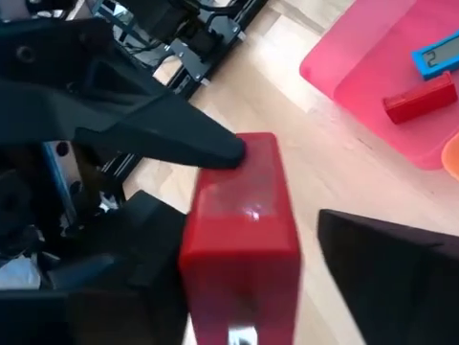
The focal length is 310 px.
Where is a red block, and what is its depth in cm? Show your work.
Location: (239, 259)
Opposite edges: (184, 239), (297, 239)
Size in pixels = 297 - 184 = 113 px
Physical size ≈ 2.7 cm
Depth = focal length × physical size / size in pixels = 310 × 2.7 / 113 = 7.4 cm
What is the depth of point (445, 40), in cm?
31.8
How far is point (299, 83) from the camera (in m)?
0.45
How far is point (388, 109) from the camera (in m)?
0.32
